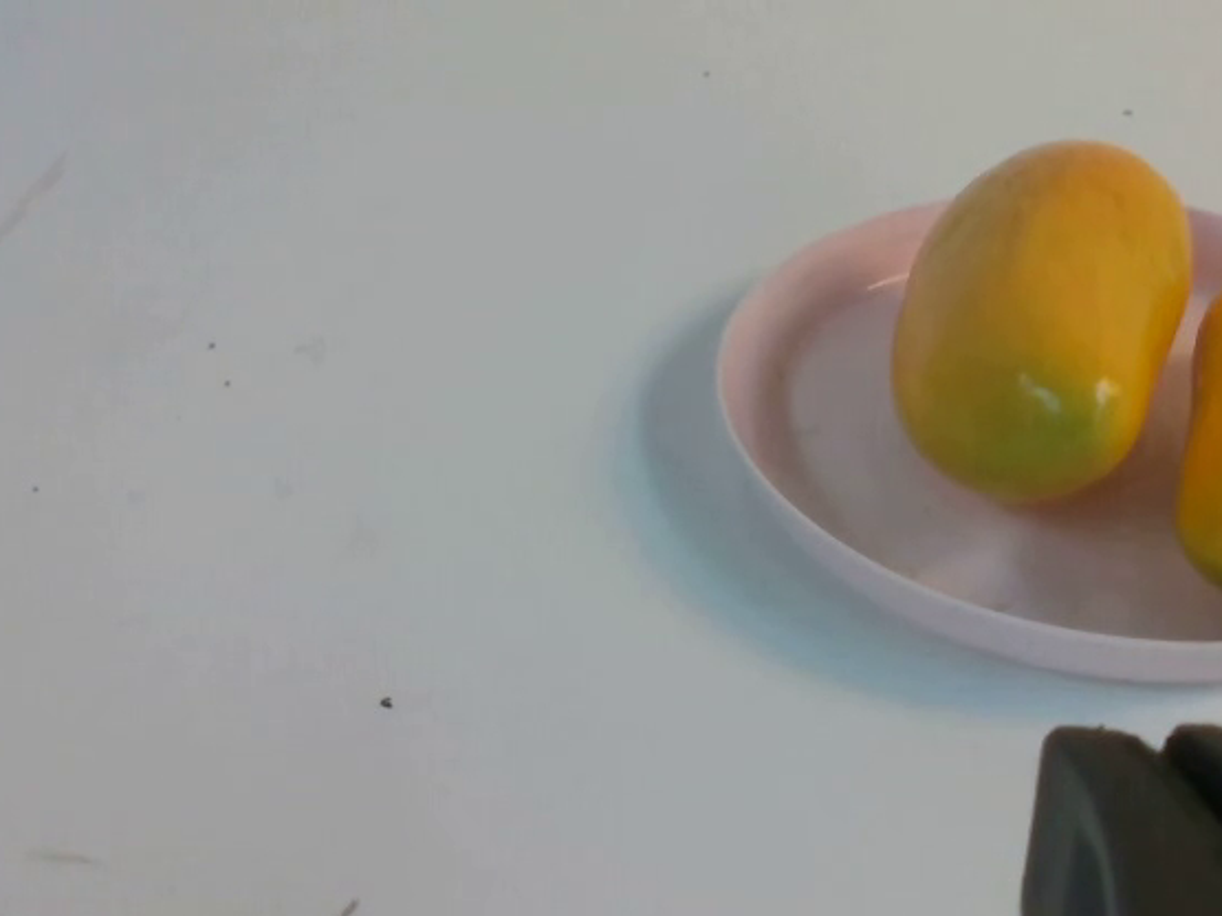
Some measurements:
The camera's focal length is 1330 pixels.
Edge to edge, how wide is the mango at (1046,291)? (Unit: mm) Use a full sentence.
A grasp on the mango at (1046,291) requires a jaw opening of about 63 mm.
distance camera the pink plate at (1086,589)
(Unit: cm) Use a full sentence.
In this image, the depth of the pink plate at (1086,589) is roughly 30.5 cm.
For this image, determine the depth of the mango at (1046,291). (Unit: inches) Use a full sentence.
The range from the camera to the mango at (1046,291) is 11.3 in.
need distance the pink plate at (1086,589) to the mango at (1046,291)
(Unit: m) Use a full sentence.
The direct distance between the pink plate at (1086,589) and the mango at (1046,291) works out to 0.068 m.
